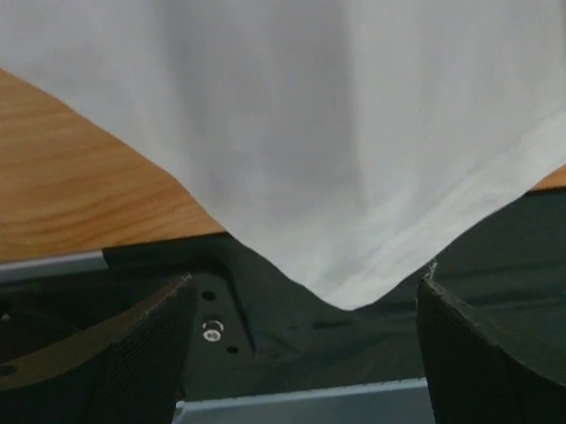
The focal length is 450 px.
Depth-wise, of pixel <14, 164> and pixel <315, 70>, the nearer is pixel <315, 70>.
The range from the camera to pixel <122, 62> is 0.152 m.
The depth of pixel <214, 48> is 0.149 m.
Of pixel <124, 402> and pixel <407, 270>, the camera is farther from pixel <407, 270>.
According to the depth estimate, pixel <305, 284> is 0.204 m from the camera.
